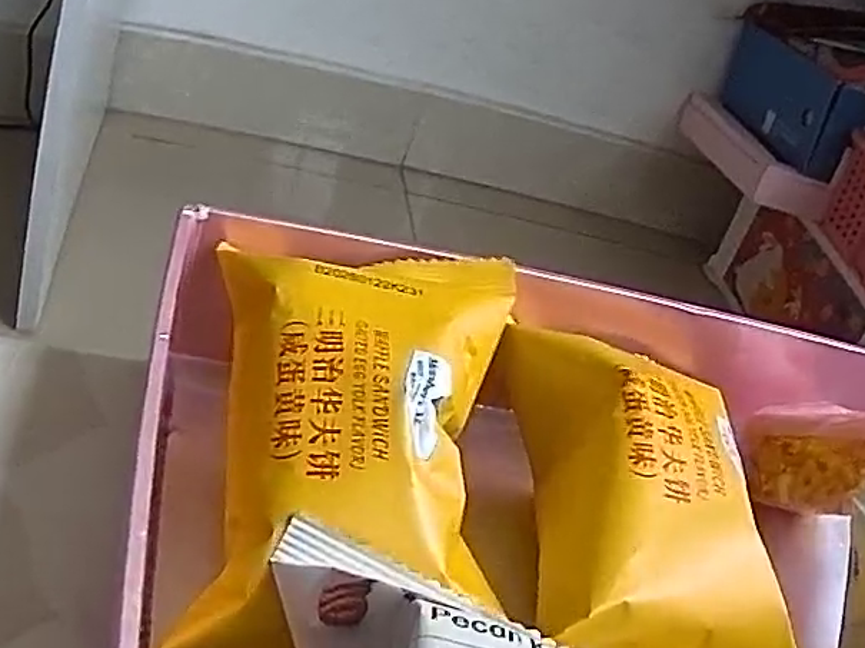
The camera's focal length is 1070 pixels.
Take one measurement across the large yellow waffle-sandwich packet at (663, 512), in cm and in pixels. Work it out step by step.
True size ≈ 4.6 cm
Edge pixels: (537, 531), (750, 500)
Size in the image = √((750 - 537)² + (531 - 500)²) = 215 px
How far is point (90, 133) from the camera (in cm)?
84.7
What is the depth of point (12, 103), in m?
0.92
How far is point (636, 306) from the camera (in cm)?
27.8
